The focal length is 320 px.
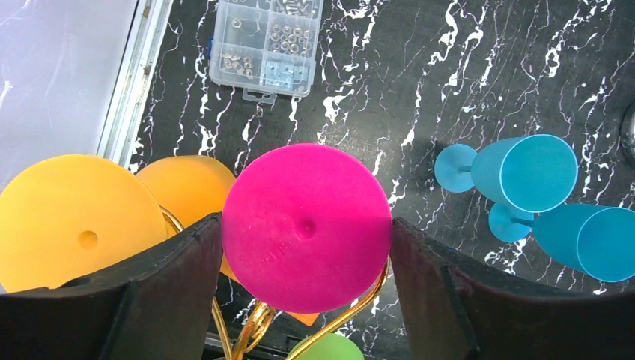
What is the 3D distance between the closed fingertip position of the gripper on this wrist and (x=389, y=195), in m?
0.36

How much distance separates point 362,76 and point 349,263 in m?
0.39

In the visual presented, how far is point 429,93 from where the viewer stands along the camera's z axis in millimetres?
483

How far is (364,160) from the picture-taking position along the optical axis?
48.5 centimetres

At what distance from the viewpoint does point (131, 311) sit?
7.0cm

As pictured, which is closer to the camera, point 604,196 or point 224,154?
point 224,154

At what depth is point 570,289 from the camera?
0.52 metres

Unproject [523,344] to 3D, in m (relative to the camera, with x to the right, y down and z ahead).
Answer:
(0.038, 0.029, 0.058)

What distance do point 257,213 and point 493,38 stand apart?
511mm

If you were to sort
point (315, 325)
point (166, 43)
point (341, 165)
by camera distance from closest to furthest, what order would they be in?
point (341, 165) < point (166, 43) < point (315, 325)

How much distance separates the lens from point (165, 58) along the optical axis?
0.46 metres

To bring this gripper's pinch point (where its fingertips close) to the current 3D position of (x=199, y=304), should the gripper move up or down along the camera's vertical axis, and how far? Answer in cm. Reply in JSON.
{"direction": "down", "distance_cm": 2.5}

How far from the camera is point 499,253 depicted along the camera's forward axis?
1.675 ft

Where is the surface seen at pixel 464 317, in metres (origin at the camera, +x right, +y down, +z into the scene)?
(0.036, 0.032, 0.076)

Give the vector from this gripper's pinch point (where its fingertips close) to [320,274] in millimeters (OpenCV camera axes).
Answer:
(6, 21, -12)

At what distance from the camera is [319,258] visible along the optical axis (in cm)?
13.7

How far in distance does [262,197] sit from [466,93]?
0.46 m

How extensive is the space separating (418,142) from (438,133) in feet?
0.11

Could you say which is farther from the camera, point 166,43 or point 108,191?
point 166,43

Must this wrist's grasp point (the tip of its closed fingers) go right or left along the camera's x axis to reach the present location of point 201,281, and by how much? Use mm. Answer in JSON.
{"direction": "left", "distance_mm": 37}

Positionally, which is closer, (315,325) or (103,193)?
(103,193)

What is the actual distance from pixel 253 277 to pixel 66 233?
3.25 inches

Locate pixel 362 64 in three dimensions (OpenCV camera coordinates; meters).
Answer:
(0.074, -0.174, 0.473)

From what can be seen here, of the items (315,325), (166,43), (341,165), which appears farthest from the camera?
(315,325)

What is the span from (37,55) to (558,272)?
0.77 metres

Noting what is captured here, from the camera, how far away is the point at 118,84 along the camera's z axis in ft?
1.60

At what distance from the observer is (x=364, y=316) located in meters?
0.51
